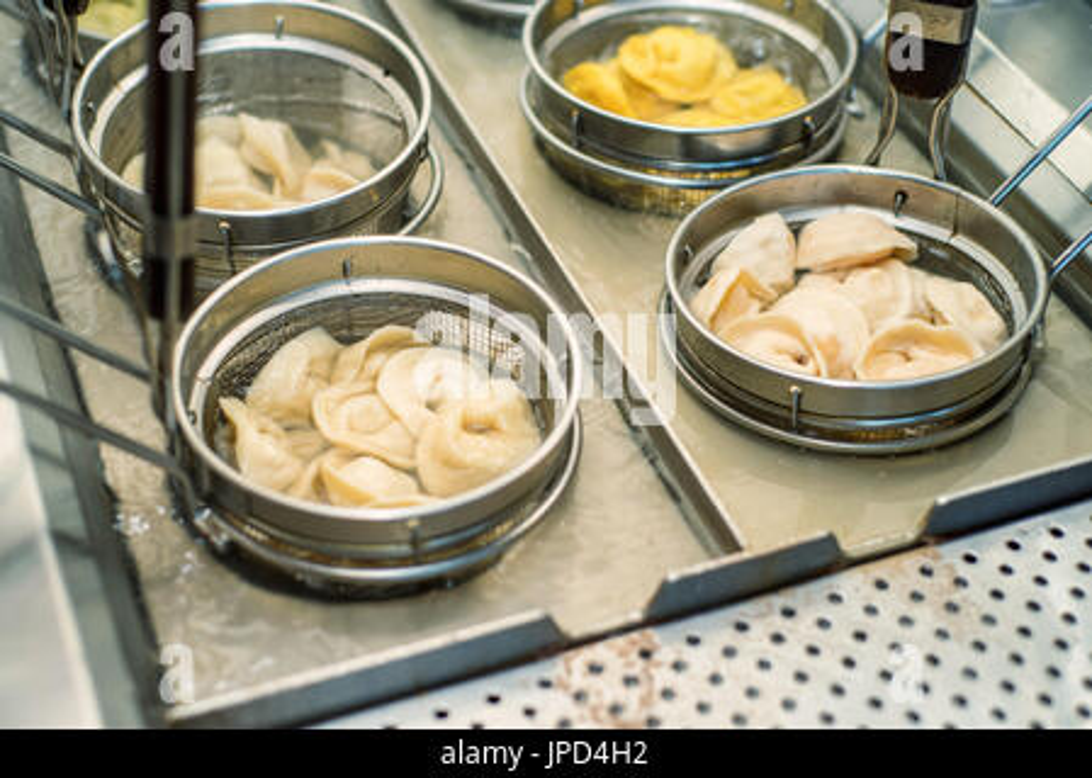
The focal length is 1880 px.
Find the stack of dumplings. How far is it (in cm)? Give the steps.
Location: (378, 421)
Opposite edges: (224, 416), (536, 424)
Span in pixels = sqrt((536 - 224)^2 + (424 - 416)^2) = 312 px
True span ≈ 10.9 cm
Distance from the camera = focal length * true span / span in pixels = 1880 * 10.9 / 312 = 65.7 cm
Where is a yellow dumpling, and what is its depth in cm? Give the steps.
Location: (677, 61)
Opposite edges: (618, 52), (733, 71)
Span in pixels = sqrt((733 - 618)^2 + (71 - 52)^2) = 117 px
True span ≈ 5.0 cm
Distance from the camera = focal length * true span / span in pixels = 1880 * 5.0 / 117 = 80.3 cm
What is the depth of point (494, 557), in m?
0.627
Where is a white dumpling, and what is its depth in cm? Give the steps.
Location: (477, 441)
Opposite edges: (421, 477), (528, 404)
Span in pixels = sqrt((528 - 421)^2 + (477 - 404)^2) = 130 px
True span ≈ 4.5 cm
Distance from the camera = focal length * true span / span in pixels = 1880 * 4.5 / 130 = 65.1 cm
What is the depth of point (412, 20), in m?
0.879
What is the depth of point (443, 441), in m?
0.645
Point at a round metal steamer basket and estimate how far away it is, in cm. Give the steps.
Location: (356, 312)
Opposite edges: (171, 399), (575, 399)
Span in pixels = 575 - 171 = 404 px
True span ≈ 14.2 cm
Distance from the camera = focal length * true span / span in pixels = 1880 * 14.2 / 404 = 66.1 cm
